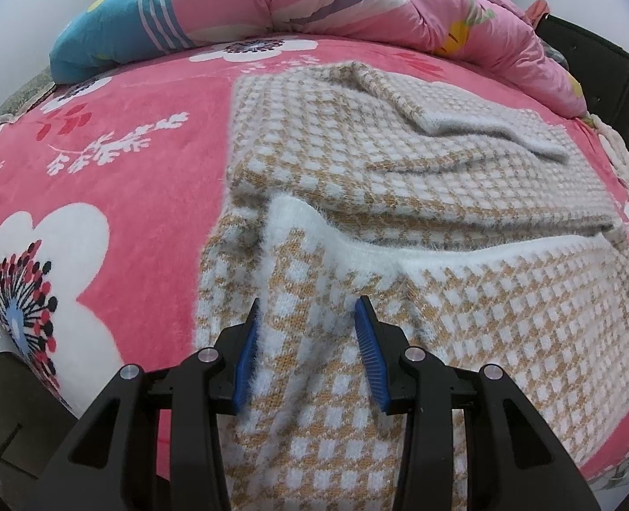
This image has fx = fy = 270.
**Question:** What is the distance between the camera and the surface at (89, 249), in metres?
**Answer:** Around 0.132 m.

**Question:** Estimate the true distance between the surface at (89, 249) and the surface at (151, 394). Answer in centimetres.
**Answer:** It's about 12.8 cm.

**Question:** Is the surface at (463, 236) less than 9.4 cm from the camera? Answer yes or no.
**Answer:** no

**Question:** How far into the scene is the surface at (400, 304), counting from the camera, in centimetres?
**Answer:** It's 11.6 cm away.

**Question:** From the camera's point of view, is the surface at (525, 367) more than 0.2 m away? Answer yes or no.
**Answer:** no

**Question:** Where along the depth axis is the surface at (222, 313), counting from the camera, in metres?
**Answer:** Roughly 0.110 m.

